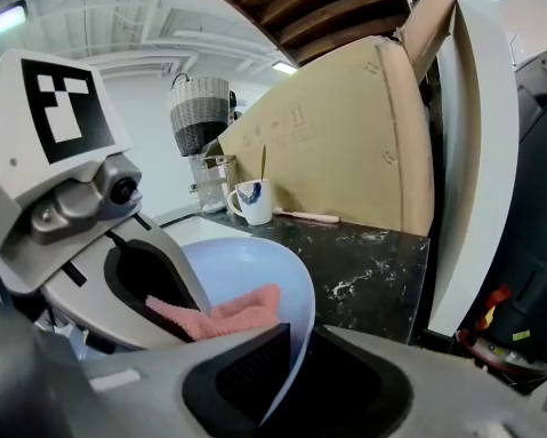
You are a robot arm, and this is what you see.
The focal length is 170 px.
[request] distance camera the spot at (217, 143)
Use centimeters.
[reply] 59.2 centimeters
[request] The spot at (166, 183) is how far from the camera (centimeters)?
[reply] 212.8 centimeters
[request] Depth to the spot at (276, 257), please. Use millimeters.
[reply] 193 millimeters
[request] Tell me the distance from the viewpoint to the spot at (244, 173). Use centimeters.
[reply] 50.2 centimeters
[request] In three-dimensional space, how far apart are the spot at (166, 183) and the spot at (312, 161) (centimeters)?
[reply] 235.8 centimeters
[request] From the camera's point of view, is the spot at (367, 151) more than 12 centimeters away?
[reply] Yes
